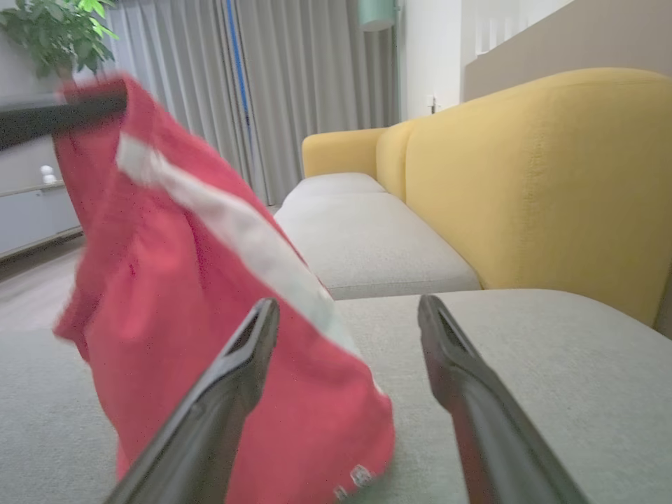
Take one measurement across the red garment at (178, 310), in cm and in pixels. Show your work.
Real size ≈ 12.2 cm
Edge pixels: (89, 362), (292, 246)
Size in pixels = √((292 − 89)² + (362 − 246)²) = 234 px
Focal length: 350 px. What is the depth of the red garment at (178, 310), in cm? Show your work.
Depth = focal length × real size / size in pixels = 350 × 12.2 / 234 = 18.2 cm
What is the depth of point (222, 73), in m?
3.35
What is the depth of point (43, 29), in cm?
238.1
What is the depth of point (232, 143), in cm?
357.8
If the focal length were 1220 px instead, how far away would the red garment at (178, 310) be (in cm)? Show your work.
Depth = focal length × real size / size in pixels = 1220 × 12.2 / 234 = 63.6 cm
